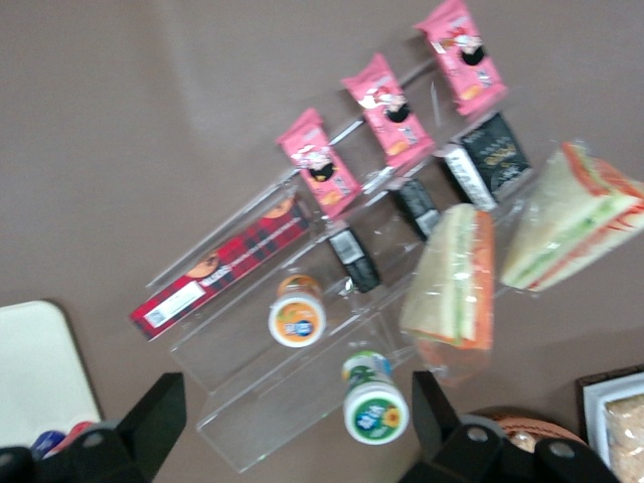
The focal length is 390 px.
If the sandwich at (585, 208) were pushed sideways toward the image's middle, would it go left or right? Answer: Left.
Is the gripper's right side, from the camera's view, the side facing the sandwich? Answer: Yes.
